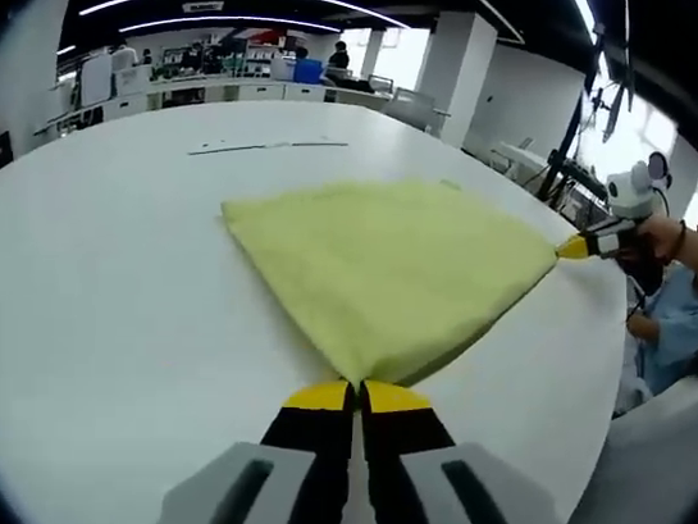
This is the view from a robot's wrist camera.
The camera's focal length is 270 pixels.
1. For this image, is the camera closer to the point at (471, 379) or not, when compared with the yellow cloth at (386, 274)?
[A] No [B] Yes
[B] Yes
2. From the camera's point of view, which is nearer: the point at (338, 354) or the point at (199, 272)?
[A] the point at (199, 272) [B] the point at (338, 354)
[B] the point at (338, 354)
3. What's the as-the-crow-flies distance from the yellow cloth at (386, 274) to the point at (338, 354)?
[A] 77 mm [B] 38 mm [C] 19 mm [D] 9 mm
[A] 77 mm
4. In terms of distance from the camera, does the point at (162, 306) exceed the point at (525, 194)?
[A] Yes [B] No
[B] No
5. Checking: how far is the point at (451, 392) from the point at (199, 272)?
[A] 36 mm [B] 184 mm [C] 107 mm [D] 62 mm
[B] 184 mm
